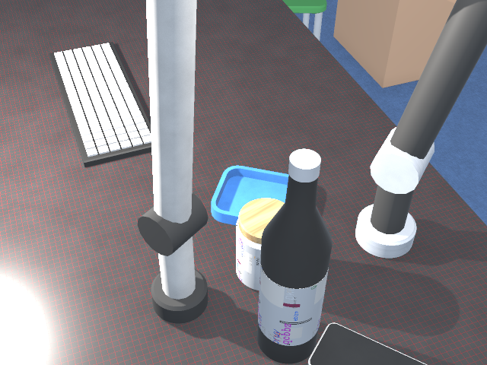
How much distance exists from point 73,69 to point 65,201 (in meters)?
0.352

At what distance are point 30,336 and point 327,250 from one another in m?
0.404

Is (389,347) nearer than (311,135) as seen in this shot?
Yes

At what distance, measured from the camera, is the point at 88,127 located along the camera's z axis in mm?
1095

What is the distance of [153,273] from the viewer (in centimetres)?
87.9

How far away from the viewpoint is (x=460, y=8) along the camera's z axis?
65.1cm

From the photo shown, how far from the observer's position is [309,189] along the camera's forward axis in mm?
610

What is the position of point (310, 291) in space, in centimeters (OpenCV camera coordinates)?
(7.2, 11.8, 68.4)

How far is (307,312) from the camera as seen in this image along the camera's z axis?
71.0 centimetres

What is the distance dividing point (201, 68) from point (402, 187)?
1.919ft

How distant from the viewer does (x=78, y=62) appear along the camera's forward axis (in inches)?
48.80

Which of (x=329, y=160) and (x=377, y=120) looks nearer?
(x=329, y=160)

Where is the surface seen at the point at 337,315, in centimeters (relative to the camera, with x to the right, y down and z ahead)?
(12.4, 17.5, 83.2)

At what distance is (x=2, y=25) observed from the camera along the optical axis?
137.6 cm

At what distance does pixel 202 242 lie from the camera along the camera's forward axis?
0.923 m

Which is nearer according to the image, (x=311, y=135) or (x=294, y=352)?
(x=294, y=352)

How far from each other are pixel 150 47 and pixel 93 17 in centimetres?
92.3
